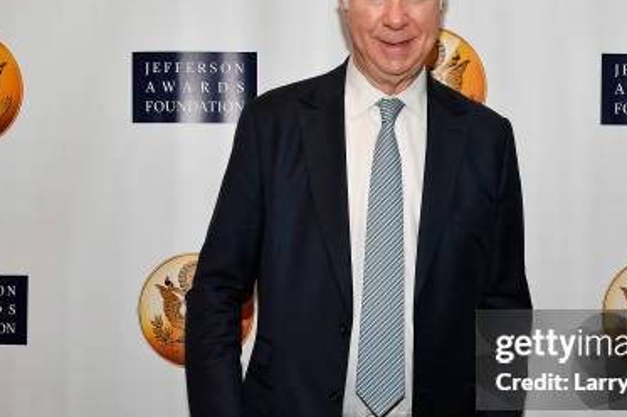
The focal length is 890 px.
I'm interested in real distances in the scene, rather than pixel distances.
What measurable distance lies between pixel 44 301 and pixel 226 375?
802 millimetres

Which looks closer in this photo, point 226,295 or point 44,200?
point 226,295

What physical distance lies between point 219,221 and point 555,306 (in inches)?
35.8

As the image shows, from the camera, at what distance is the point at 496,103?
2011mm

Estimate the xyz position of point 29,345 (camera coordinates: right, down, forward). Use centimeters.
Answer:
(-64, 31, 207)

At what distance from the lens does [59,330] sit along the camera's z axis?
2.06 meters

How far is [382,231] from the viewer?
1.45m

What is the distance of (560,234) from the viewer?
201 centimetres

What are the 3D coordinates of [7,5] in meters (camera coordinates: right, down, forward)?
(-0.68, -0.45, 2.06)

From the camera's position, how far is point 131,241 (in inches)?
80.6

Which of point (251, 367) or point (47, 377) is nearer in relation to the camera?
point (251, 367)

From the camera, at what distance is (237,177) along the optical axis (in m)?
1.48

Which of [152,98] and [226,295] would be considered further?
[152,98]

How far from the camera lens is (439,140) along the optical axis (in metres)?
1.50

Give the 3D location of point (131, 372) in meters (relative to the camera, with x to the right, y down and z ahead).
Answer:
(-0.41, 0.37, 2.06)

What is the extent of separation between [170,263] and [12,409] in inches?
19.5

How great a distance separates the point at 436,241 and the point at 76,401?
1.04 m

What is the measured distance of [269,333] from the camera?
147 centimetres

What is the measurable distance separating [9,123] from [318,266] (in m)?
0.97

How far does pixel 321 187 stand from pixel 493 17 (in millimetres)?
784

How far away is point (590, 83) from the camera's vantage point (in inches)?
78.8
